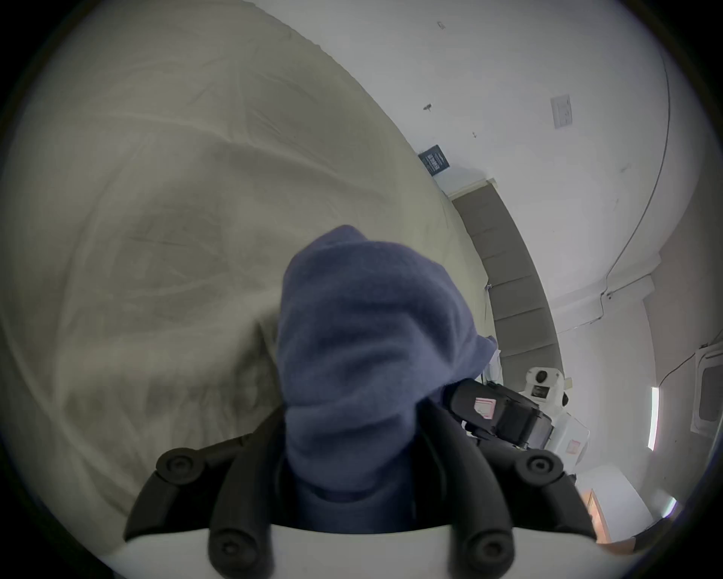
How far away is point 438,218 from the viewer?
535 millimetres

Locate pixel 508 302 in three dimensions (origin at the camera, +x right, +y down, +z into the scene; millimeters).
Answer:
(654, 52, 812)

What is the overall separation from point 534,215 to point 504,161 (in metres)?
0.647

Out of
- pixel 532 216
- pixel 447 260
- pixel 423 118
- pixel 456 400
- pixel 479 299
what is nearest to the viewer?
pixel 456 400

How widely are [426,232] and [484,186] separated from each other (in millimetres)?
1077

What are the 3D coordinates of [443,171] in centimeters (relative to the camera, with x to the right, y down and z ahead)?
(48.6, -70.7, 109.3)

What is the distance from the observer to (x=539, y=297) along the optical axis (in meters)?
0.728

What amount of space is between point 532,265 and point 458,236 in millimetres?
433

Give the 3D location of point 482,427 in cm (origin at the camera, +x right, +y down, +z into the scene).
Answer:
(10.1, 11.5, 13.7)

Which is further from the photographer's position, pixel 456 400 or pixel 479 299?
pixel 479 299

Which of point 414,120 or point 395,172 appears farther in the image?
point 414,120

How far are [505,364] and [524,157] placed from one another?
1.222 m

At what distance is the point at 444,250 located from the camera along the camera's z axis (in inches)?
18.20

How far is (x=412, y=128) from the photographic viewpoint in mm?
855

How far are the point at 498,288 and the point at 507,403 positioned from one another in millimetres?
886

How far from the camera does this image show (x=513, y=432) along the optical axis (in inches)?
4.90

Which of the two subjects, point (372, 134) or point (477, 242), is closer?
point (372, 134)

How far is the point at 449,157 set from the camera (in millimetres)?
1005

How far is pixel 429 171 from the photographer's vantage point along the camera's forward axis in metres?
1.102

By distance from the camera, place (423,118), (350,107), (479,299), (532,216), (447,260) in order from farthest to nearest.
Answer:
(532,216)
(423,118)
(479,299)
(447,260)
(350,107)

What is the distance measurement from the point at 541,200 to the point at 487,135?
0.783m

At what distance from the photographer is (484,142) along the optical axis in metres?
0.882

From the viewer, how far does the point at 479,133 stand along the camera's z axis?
2.739ft
